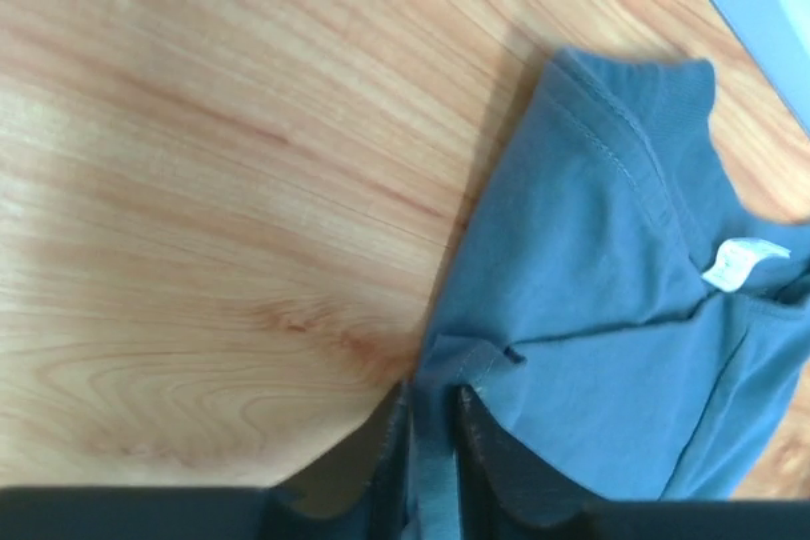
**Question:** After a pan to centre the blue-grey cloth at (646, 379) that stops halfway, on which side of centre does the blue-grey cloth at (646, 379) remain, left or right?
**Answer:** right

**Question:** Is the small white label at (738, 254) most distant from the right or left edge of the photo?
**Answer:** left

